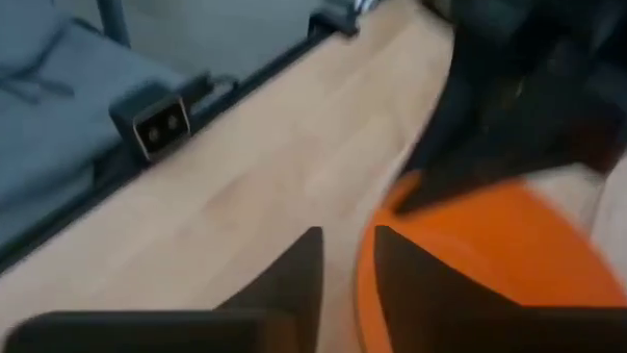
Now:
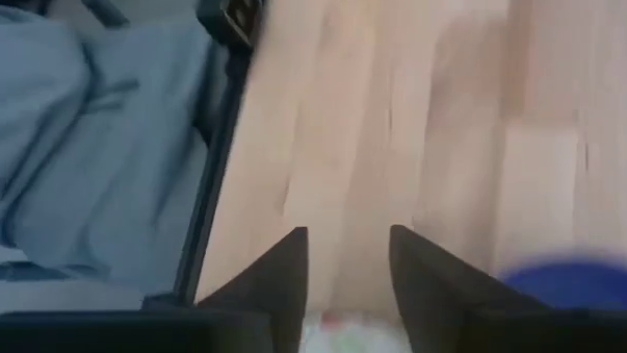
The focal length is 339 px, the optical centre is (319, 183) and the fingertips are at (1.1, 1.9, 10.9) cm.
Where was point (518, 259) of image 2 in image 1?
out of view
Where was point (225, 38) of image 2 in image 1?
[128, 141]
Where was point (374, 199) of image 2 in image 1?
out of view
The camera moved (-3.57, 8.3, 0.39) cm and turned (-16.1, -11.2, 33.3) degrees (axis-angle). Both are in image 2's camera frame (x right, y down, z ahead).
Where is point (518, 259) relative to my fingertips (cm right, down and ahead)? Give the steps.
Same point in image 1: out of view, so can't triangulate
Estimated depth ≈ 20.3 cm
Right of the camera = (x − centre x) × depth / focal length = (518 − 319) × 20.3 / 339 = 11.9 cm
Down from the camera = (y − centre y) × depth / focal length = (259 − 183) × 20.3 / 339 = 4.6 cm
From the fingertips = (right, down, depth) − fingertips = (11.9, 4.6, 20.3) − (1.1, 1.9, 10.9) = (10.8, 2.7, 9.4) cm
Between the fingers? no
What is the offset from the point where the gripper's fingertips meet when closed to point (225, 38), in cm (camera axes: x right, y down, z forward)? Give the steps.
Same point in image 1: (128, 141)
Lens distortion: small
Without the rotation = (128, 141) rotated by (16.1, 11.2, -33.3) degrees = (182, 143)
Parallax in y = 143 − 38 = 105 px
Pixels from centre = 143 − 183 = -40 px
Depth = (focal length × move down − pixels from centre × move ahead) / parallax = (339 × 8.3 − (-40) × 0.39) / 105 = (2813.7 − (-15.6)) / 105 = 2829.3 / 105 = 26.9 cm
Right of the camera = (x − centre x) × depth / focal length = (225 − 319) × 26.9 / 339 = -7.5 cm
Down from the camera = (y − centre y) × depth / focal length = (38 − 183) × 26.9 / 339 = -11.5 cm
From the fingertips = (right, down, depth) − fingertips = (-7.5, -11.5, 26.9) − (1.1, 1.9, 10.9) = (-8.6, -13.4, 16.0) cm
Between the fingers? no
